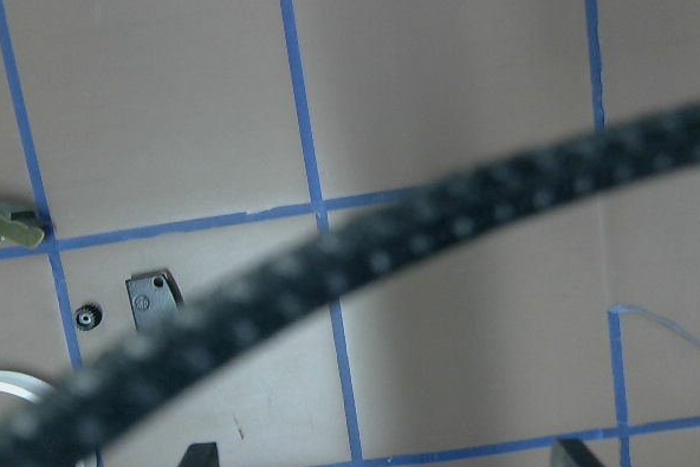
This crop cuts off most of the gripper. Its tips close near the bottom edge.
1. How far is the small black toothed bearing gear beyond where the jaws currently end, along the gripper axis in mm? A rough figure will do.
321 mm
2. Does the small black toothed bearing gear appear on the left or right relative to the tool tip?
left
